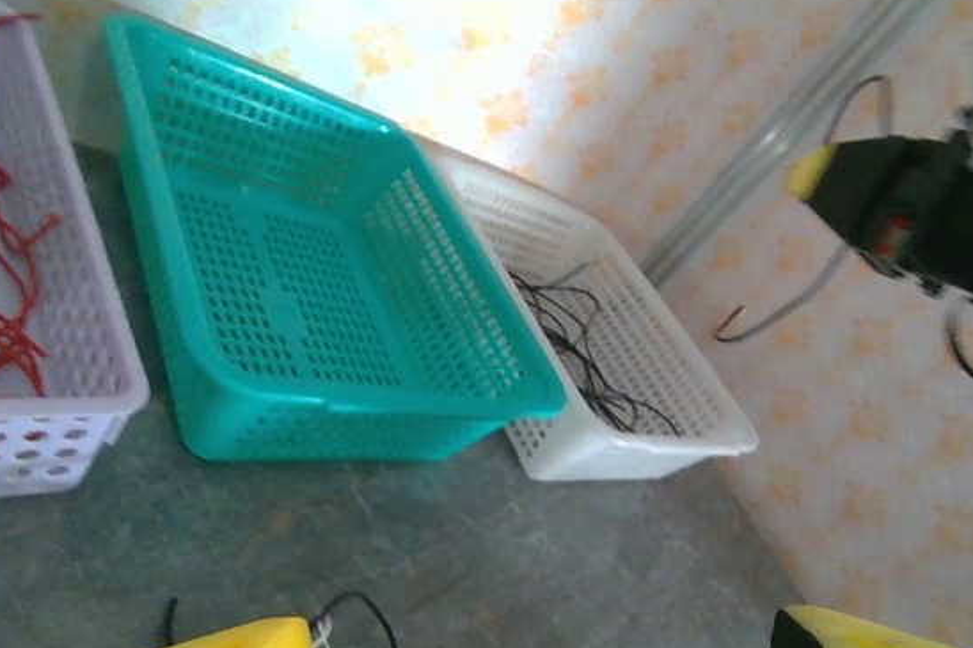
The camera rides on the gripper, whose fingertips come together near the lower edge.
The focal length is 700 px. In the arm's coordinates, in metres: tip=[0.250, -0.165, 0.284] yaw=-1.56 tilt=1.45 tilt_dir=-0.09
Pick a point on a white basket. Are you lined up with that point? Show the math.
White basket: pixel (39, 442)
Where the gripper would land, going straight down: below the picture
Offset right in the picture ≈ -0.110 m
Offset up in the picture ≈ 0.175 m
Picture right, in the arm's axes = (cos(yaw), sin(yaw)) = (cos(-1.56), sin(-1.56)) = (0.011, -1.000)
Picture up, in the arm's axes = (-sin(yaw), cos(yaw)) = (1.000, 0.011)
Move = offset right · picture right + offset up · picture up = -0.110 · (0.011, -1.000) + 0.175 · (1.000, 0.011) = (0.174, 0.112) m
Goal = tip + move = (0.250, -0.165) + (0.174, 0.112) = (0.424, -0.053) m
Distance to move = √(0.174² + 0.112²) = 0.207 m
Lined up (within 0.02 m)? 0.207 ≥ 0.02, so no
